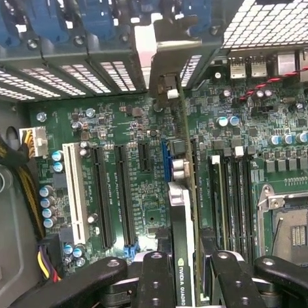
Q: From this vantage point, how far off is the silver processor socket located at (301, 226)?
A: Estimated at 0.229 m.
Q: what depth is the surface at (58, 259) at
A: The surface at (58, 259) sits about 0.228 m away.
Q: From the viewpoint of this shot, is the surface at (213, 86) under 0.3 m away?
A: yep
